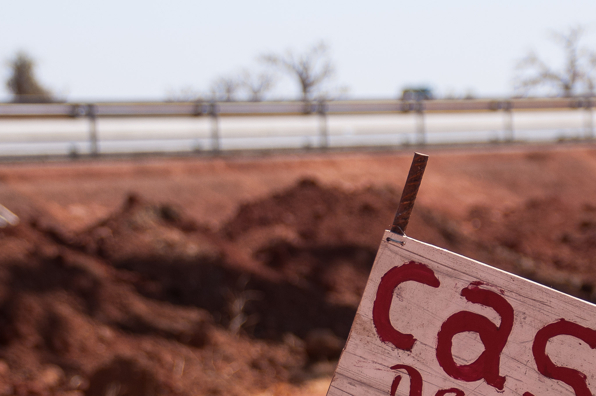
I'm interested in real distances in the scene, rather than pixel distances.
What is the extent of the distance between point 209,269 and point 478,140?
45.8ft

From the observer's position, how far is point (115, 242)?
1337 cm

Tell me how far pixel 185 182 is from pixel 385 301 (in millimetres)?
16341

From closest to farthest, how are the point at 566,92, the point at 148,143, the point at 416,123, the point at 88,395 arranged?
the point at 88,395, the point at 148,143, the point at 416,123, the point at 566,92

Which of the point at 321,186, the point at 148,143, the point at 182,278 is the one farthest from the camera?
the point at 148,143

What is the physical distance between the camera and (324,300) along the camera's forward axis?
13.1 metres

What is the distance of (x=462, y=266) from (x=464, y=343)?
20 cm

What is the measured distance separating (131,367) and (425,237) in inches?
278

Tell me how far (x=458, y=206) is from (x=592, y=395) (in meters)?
18.3

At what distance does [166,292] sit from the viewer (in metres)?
12.6

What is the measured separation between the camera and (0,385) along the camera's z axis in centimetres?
1015

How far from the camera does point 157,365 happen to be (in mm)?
10806

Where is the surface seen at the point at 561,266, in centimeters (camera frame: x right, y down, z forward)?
(505, 130, 1726)

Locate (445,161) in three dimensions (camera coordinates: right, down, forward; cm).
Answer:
(367, -91, 2282)

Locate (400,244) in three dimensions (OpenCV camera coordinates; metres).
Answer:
(0.27, 0.12, 2.44)

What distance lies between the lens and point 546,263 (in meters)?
17.3

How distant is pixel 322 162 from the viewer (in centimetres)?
2120

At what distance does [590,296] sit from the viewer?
1400 centimetres

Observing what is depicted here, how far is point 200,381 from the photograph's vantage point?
35.0 feet

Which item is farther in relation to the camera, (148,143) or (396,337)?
(148,143)

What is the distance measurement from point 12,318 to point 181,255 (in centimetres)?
277

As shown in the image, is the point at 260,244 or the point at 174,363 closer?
the point at 174,363

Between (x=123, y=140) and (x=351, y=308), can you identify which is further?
(x=123, y=140)
